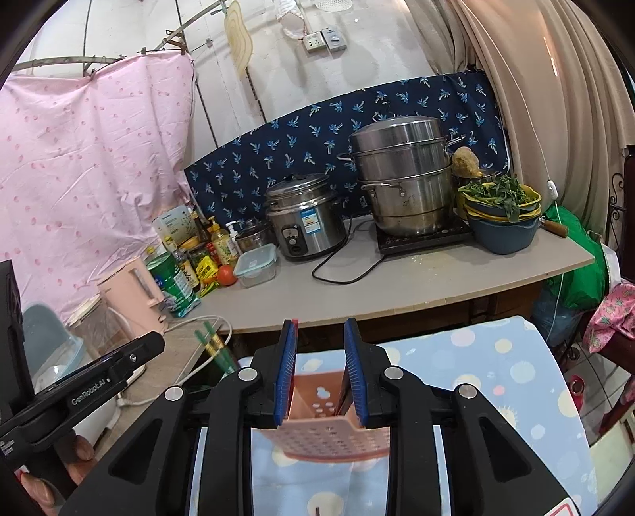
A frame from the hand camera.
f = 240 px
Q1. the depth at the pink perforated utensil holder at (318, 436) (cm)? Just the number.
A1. 23.3

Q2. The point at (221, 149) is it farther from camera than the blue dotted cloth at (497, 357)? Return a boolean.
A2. true

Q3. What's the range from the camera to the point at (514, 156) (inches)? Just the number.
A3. 25.4

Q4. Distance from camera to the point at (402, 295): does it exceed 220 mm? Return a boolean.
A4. true

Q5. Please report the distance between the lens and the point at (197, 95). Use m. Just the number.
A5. 0.925

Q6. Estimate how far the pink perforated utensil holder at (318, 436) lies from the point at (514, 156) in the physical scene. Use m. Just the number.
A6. 1.048

